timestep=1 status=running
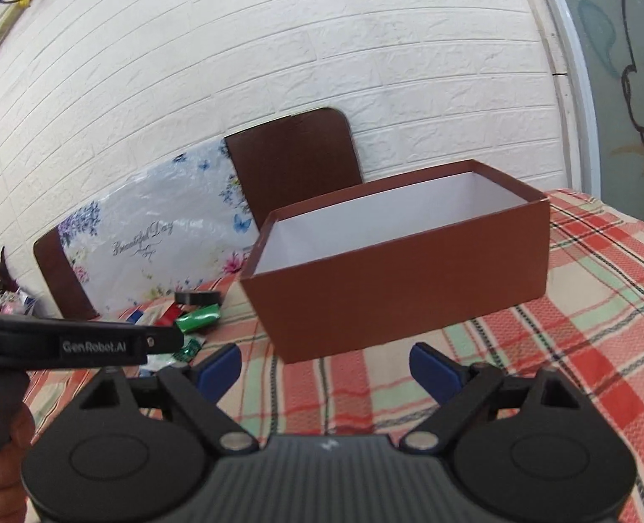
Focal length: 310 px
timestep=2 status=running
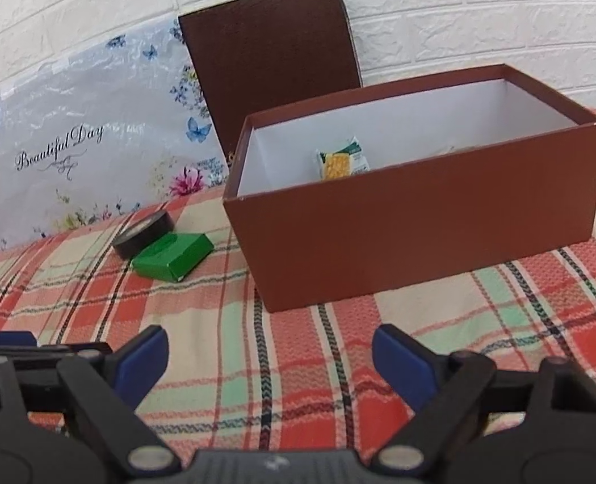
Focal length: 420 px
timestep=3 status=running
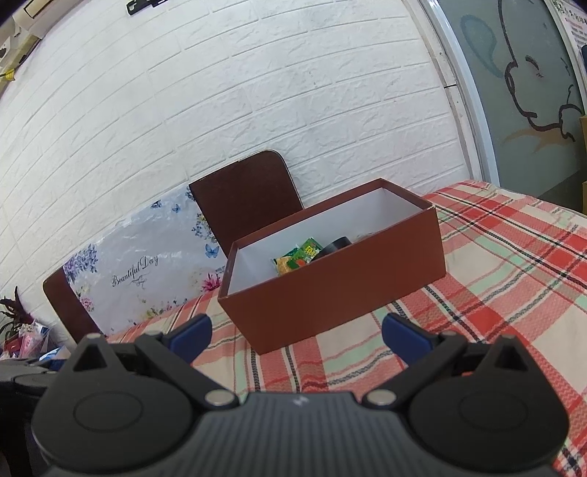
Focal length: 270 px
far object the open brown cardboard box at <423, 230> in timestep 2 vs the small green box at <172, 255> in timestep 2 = small green box
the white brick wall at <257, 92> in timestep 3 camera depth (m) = 0.494
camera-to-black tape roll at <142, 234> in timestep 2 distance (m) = 0.412
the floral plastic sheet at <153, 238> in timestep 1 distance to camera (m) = 0.526
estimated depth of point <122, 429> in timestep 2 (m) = 0.062
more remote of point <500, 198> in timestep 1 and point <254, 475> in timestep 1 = point <500, 198> in timestep 1
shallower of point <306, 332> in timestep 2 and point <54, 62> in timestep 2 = point <306, 332> in timestep 2
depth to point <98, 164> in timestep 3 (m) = 0.487
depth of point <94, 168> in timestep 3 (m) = 0.489
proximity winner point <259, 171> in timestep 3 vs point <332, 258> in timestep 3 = point <332, 258> in timestep 3
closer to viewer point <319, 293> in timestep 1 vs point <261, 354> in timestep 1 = point <319, 293> in timestep 1
